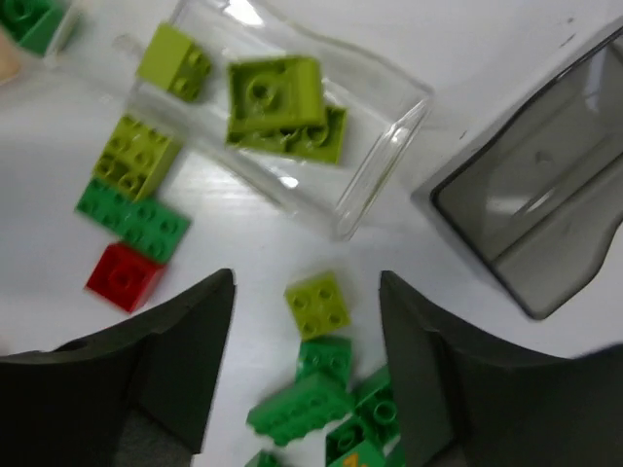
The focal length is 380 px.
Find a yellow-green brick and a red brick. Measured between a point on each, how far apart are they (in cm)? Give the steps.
Yellow-green brick: at (132, 157), depth: about 21.8 cm
Red brick: at (123, 277), depth: about 22.5 cm
Difference in the image plane: about 7.1 cm
Depth difference = 22.5 - 21.8 = 0.7 cm
Distance = sqrt(difference in the image plane^2 + depth difference^2) = sqrt(7.1^2 + 0.7^2) = 7.1 cm
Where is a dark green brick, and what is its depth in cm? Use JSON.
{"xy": [132, 219], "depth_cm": 23.0}
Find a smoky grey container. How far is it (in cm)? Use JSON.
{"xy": [545, 215], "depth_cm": 23.3}
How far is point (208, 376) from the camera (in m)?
0.120
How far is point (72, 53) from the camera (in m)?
0.231
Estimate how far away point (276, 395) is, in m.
0.233
